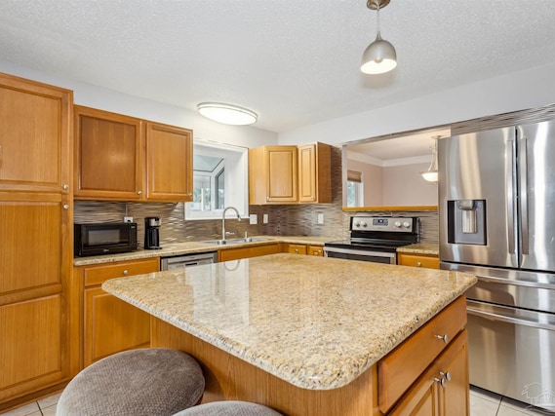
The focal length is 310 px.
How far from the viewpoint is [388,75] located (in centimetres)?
275

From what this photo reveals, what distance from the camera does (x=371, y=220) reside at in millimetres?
3591

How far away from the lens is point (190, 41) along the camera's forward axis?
209cm

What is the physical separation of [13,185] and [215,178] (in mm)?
2309

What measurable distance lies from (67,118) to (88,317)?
4.70ft

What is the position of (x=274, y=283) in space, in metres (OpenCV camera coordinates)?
(-0.02, 0.33, 1.36)

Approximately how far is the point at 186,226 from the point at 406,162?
8.29 ft

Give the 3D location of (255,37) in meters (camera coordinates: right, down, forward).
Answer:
(-0.15, -1.13, 2.06)

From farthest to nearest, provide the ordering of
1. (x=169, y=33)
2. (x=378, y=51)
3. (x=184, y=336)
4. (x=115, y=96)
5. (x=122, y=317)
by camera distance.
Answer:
(x=115, y=96) → (x=122, y=317) → (x=169, y=33) → (x=378, y=51) → (x=184, y=336)

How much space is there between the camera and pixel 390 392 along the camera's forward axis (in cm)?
83

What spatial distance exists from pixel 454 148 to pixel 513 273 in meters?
0.94

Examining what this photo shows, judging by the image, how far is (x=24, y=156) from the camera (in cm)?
195

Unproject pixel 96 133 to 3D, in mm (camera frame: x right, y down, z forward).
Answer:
(-1490, -608, 2492)

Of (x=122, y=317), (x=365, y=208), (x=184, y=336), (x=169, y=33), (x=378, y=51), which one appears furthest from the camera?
(x=365, y=208)

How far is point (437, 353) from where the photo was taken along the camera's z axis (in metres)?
1.14

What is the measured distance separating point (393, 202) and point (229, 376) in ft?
9.47

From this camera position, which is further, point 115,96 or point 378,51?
point 115,96

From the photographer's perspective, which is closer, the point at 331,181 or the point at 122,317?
the point at 122,317

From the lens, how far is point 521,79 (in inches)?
106

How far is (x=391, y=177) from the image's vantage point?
355cm

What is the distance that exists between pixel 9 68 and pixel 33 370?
7.26 ft

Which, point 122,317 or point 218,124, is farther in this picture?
point 218,124

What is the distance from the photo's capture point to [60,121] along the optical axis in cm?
212
